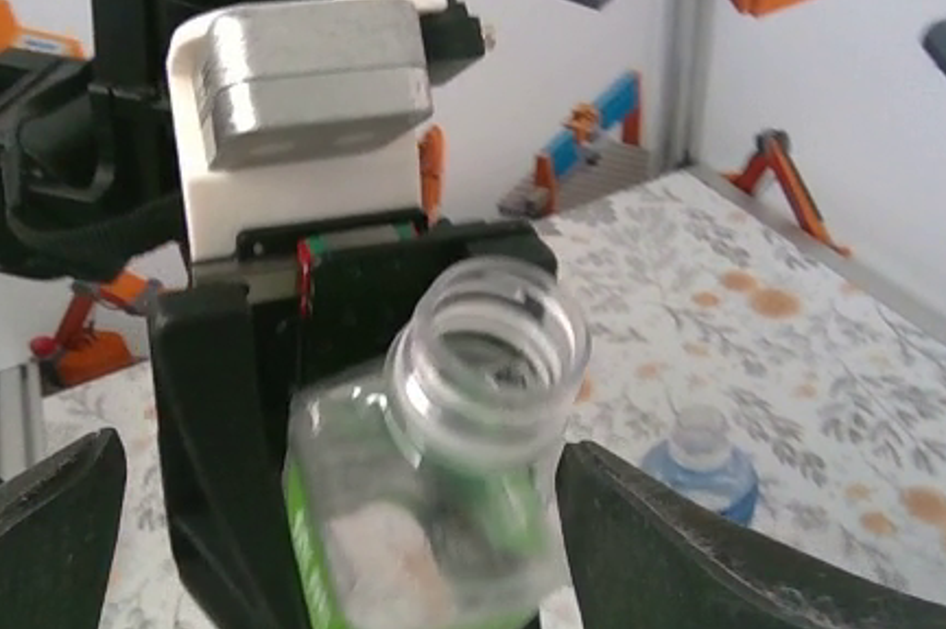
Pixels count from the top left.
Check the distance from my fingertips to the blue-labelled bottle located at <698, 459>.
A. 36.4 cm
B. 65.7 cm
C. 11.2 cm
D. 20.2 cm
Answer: A.
